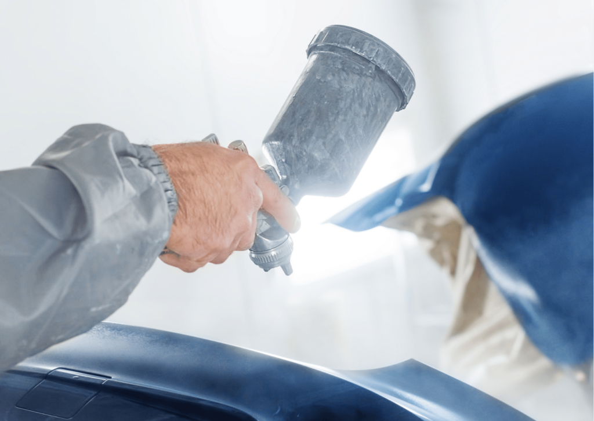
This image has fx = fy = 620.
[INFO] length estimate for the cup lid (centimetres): 10.1
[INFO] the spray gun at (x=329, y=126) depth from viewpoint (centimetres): 59.3
